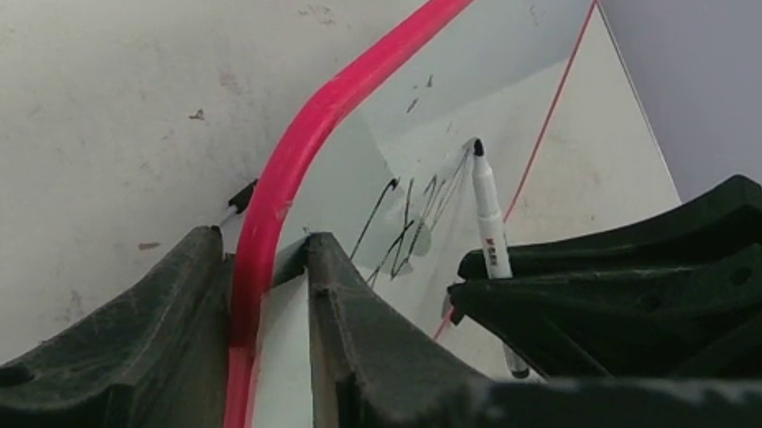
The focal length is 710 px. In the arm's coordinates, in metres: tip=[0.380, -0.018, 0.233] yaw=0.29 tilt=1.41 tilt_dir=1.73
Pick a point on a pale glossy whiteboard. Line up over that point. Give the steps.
Pale glossy whiteboard: pixel (367, 196)
Where the gripper would land: (264, 244)
Gap right in the picture ≈ 0.026 m
Gap up in the picture ≈ 0.018 m
Picture right, in the arm's axes = (cos(yaw), sin(yaw)) = (cos(0.29), sin(0.29)) = (0.958, 0.286)
Picture up, in the arm's axes = (-sin(yaw), cos(yaw)) = (-0.286, 0.958)
Move = gap right * picture right + gap up * picture up = 0.026 * (0.958, 0.286) + 0.018 * (-0.286, 0.958) = (0.020, 0.025) m
Target = tip + move = (0.380, -0.018) + (0.020, 0.025) = (0.400, 0.007) m
Distance to move = sqrt(0.020^2 + 0.025^2) = 0.032 m
Already lined up (within 0.02 m)? 0.032 >= 0.02, so no
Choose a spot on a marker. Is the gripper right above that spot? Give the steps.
Marker: pixel (484, 180)
Where the gripper would land: (264, 244)
Gap right in the picture ≈ 0.143 m
Gap up in the picture ≈ 0.077 m
Picture right, in the arm's axes = (cos(yaw), sin(yaw)) = (cos(0.29), sin(0.29)) = (0.958, 0.286)
Picture up, in the arm's axes = (-sin(yaw), cos(yaw)) = (-0.286, 0.958)
Move = gap right * picture right + gap up * picture up = 0.143 * (0.958, 0.286) + 0.077 * (-0.286, 0.958) = (0.115, 0.115) m
Target = tip + move = (0.380, -0.018) + (0.115, 0.115) = (0.495, 0.097) m
Distance to move = sqrt(0.115^2 + 0.115^2) = 0.163 m
Lined up (within 0.02 m)? 0.163 >= 0.02, so no
